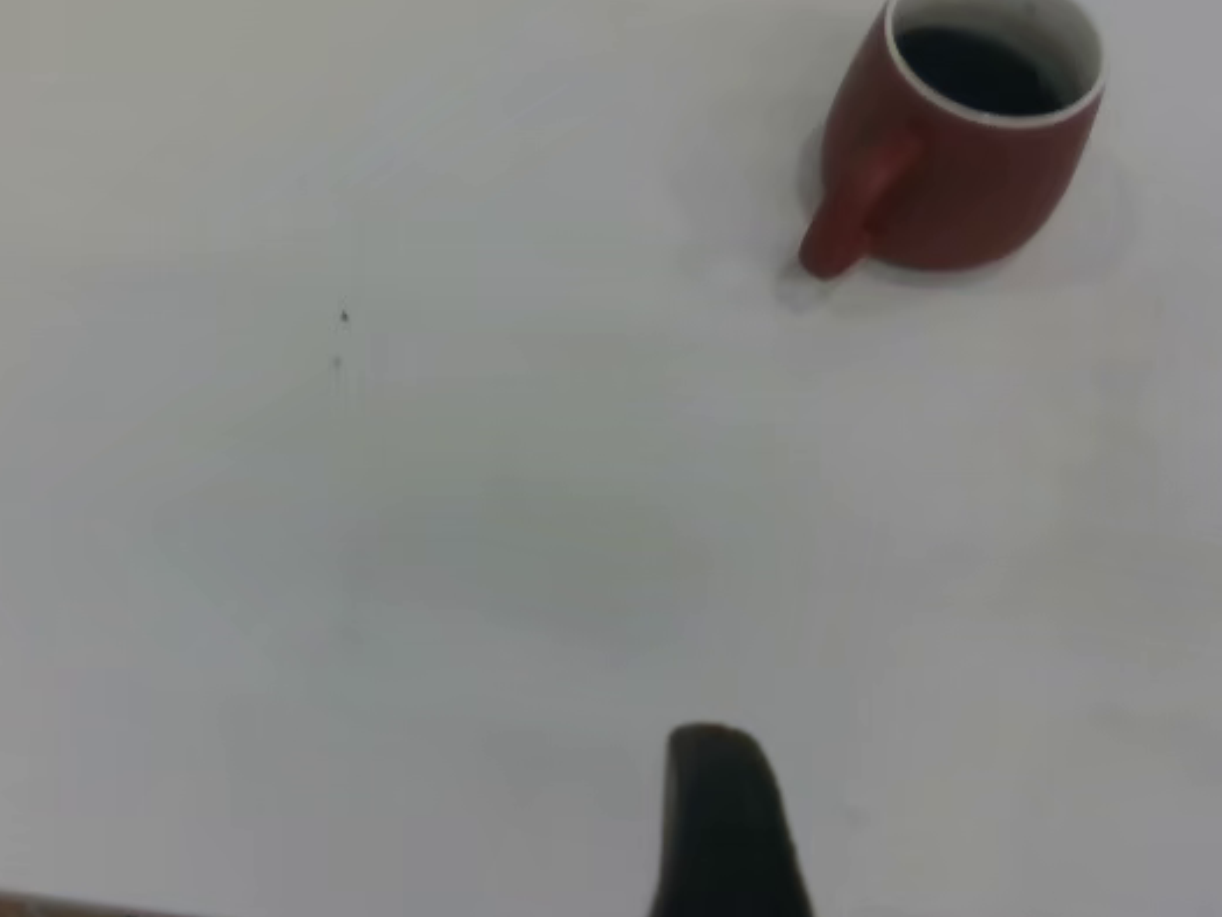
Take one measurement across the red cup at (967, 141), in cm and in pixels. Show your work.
Real size ≈ 8.9 cm
Endpoints: (841, 91), (1068, 182)
Size in pixels = √((1068 − 841)² + (182 − 91)²) = 245 px
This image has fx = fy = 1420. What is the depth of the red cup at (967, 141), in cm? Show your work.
Distance from the camera = focal length × real size ÷ size in pixels = 1420 × 8.9 ÷ 245 = 51.6 cm
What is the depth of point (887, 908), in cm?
46.3
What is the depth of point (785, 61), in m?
0.612
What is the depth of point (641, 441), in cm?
53.5
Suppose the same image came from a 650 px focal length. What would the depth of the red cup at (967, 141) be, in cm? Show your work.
Distance from the camera = focal length × real size ÷ size in pixels = 650 × 8.9 ÷ 245 = 23.6 cm
